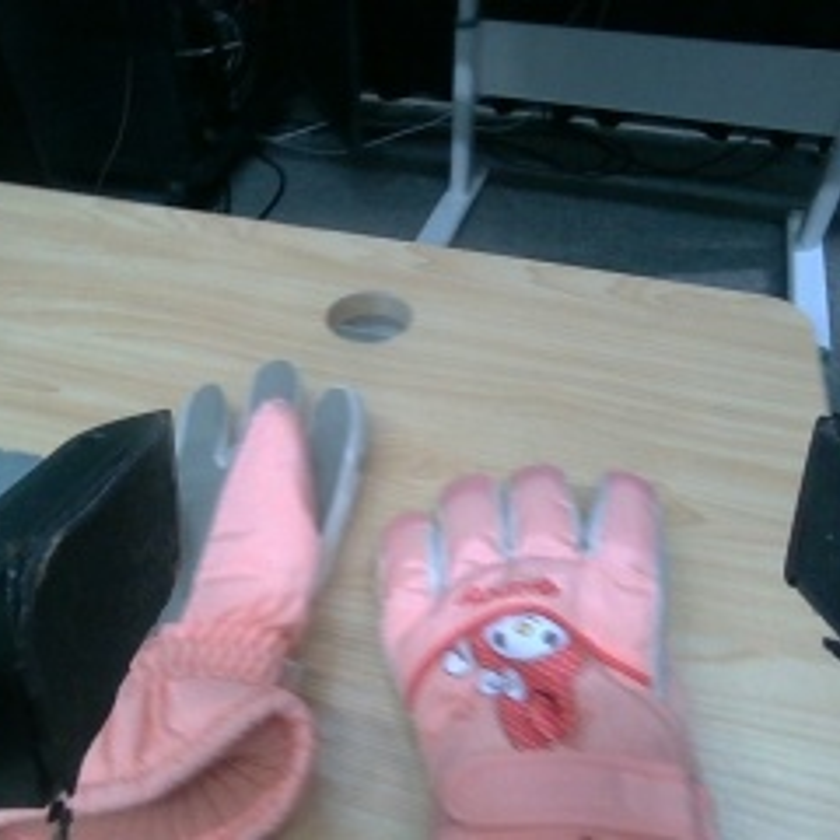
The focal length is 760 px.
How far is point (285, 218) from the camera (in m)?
1.712
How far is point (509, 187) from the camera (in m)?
1.789
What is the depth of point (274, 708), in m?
0.223
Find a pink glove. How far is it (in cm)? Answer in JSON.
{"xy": [519, 589], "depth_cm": 25.1}
